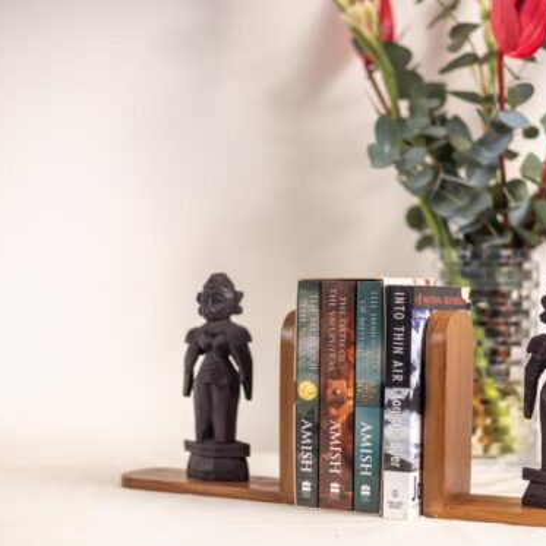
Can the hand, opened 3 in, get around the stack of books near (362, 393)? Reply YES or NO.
NO.

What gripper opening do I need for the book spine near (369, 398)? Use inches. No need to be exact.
Around 1 in.

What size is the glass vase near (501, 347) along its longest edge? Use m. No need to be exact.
Around 0.20 m.

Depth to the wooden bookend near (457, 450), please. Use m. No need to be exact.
Around 1.41 m.

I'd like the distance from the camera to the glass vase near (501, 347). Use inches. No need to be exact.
Around 64 in.

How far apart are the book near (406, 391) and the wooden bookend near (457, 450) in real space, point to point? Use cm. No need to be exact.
Around 7 cm.

